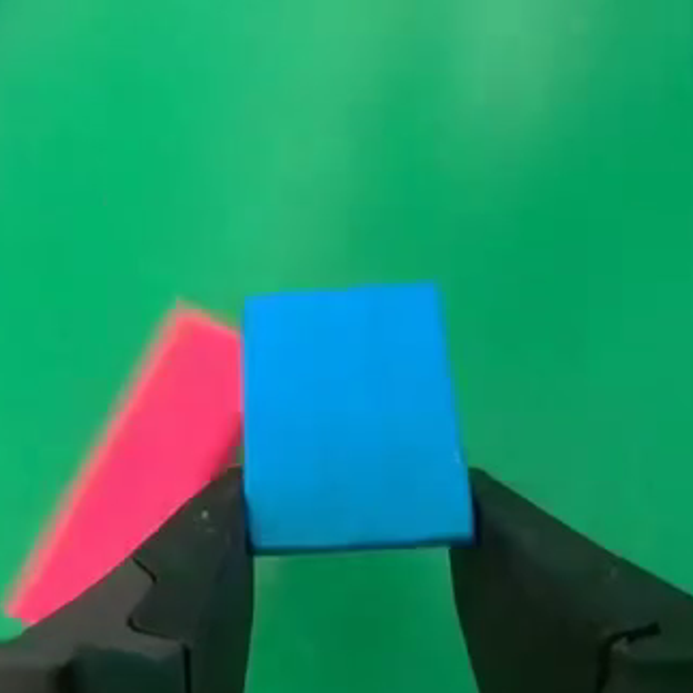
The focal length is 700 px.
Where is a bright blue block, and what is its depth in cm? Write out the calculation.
Location: (357, 479)
Edges: (343, 290), (361, 547)
Apparent span = sqrt((361 - 343)^2 + (547 - 290)^2) = 258 px
Actual span ≈ 3.5 cm
Depth = focal length * actual span / apparent span = 700 * 3.5 / 258 = 9.5 cm
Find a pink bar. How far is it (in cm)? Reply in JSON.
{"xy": [166, 447], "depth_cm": 13.8}
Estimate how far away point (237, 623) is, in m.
0.084
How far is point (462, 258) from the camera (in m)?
0.168
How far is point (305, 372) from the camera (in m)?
0.094
